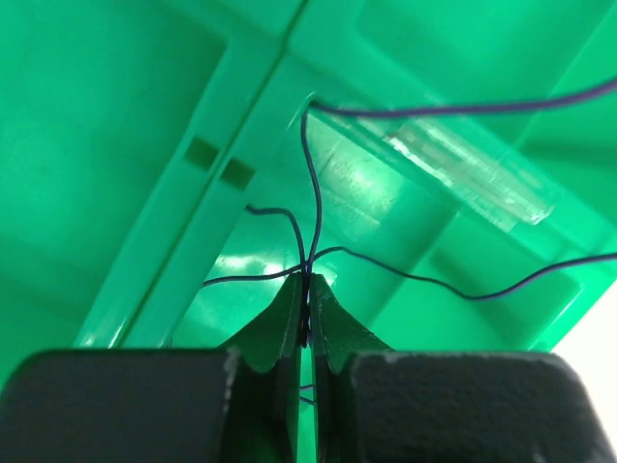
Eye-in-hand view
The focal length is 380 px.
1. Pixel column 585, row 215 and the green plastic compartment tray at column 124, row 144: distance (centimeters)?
~16 centimeters
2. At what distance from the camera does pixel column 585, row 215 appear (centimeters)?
Maybe 10 centimeters.
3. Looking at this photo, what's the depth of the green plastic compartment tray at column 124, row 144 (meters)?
Its depth is about 0.16 meters.
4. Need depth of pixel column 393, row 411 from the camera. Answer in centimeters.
3 centimeters from the camera.
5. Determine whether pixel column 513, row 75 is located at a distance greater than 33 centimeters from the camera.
No.
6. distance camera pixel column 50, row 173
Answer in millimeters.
158 millimeters from the camera.
